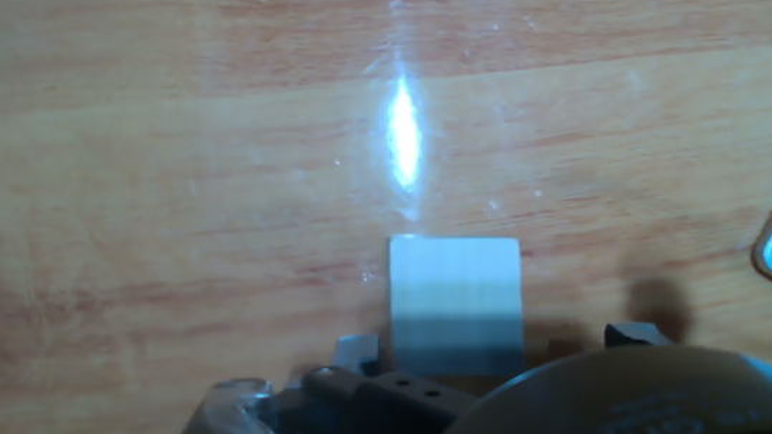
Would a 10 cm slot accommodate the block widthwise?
yes
